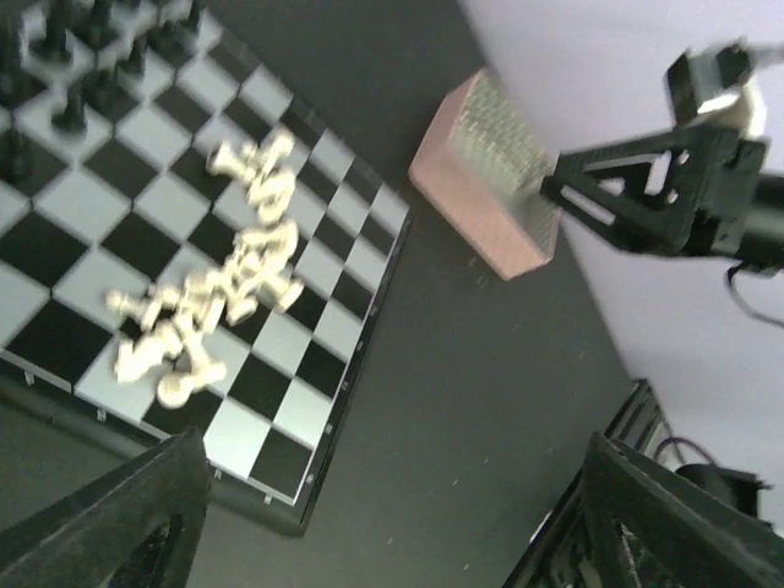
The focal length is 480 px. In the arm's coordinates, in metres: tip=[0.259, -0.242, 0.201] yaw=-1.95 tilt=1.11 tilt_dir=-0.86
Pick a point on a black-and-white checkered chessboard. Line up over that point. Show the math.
Black-and-white checkered chessboard: pixel (118, 208)
Going straight down, the gripper lands at: (131, 501)
Error right in the image ≈ -0.040 m
Error up in the image ≈ 0.139 m
Image right, in the arm's axes = (cos(yaw), sin(yaw)) = (cos(-1.95), sin(-1.95)) = (-0.370, -0.929)
Image up, in the arm's axes = (-sin(yaw), cos(yaw)) = (0.929, -0.370)
Move = error right * image right + error up * image up = -0.040 * (-0.370, -0.929) + 0.139 * (0.929, -0.370) = (0.144, -0.014) m
New position = tip + move = (0.259, -0.242) + (0.144, -0.014) = (0.403, -0.256) m
Length of the move = sqrt(0.144^2 + (-0.014)^2) = 0.145 m
Lined up before moving (within 0.02 m)? 0.145 >= 0.02, so no
